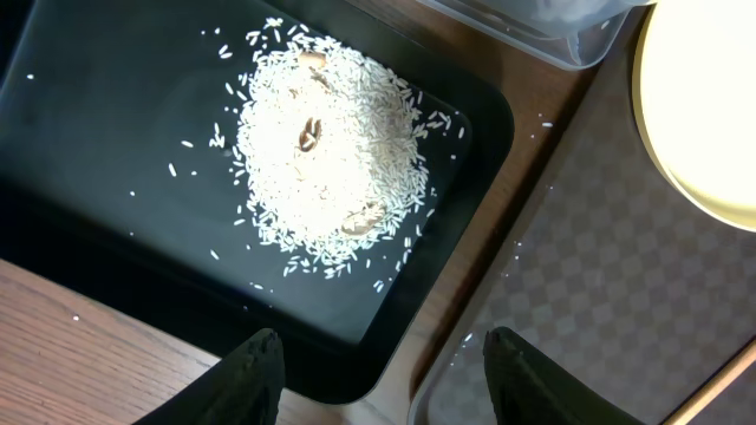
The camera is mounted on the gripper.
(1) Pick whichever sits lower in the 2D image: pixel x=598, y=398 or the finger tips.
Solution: Pixel x=598, y=398
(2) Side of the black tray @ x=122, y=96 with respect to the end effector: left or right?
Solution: Left
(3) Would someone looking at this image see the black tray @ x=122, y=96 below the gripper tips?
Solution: No
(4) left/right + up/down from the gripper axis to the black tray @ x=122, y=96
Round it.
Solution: Left 15 cm, up 4 cm
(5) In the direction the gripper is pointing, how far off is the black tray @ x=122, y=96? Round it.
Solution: 15 cm
